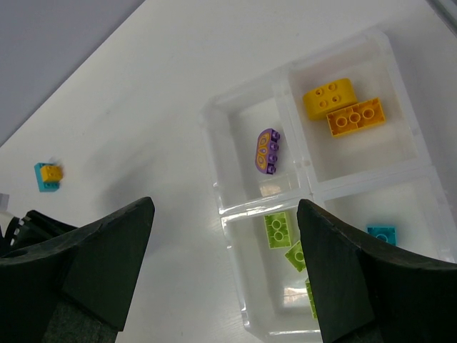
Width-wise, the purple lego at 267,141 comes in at 3.0cm.
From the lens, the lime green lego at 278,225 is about 38.8cm away.
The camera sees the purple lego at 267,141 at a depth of 38.4cm.
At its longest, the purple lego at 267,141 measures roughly 6.1cm.
